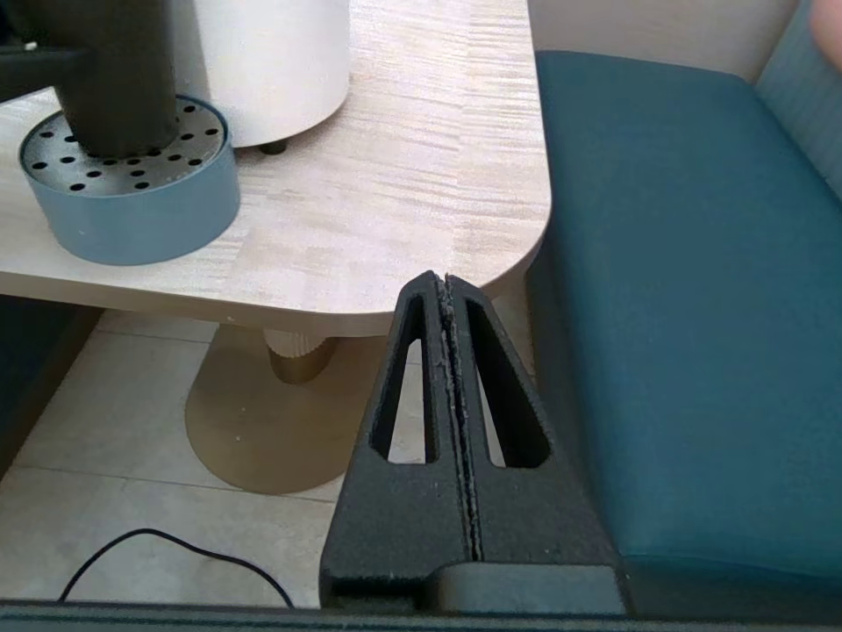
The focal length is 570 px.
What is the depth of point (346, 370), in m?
1.16
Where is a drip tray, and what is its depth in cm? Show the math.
Location: (131, 207)
Edge pixels: (36, 199), (237, 168)
Apparent size = √((237 − 36)² + (199 − 168)²) = 203 px
True size ≈ 11.5 cm
Depth = focal length × true size / apparent size = 570 × 11.5 / 203 = 32.3 cm
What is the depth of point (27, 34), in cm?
27.9
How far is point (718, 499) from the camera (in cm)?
57.2
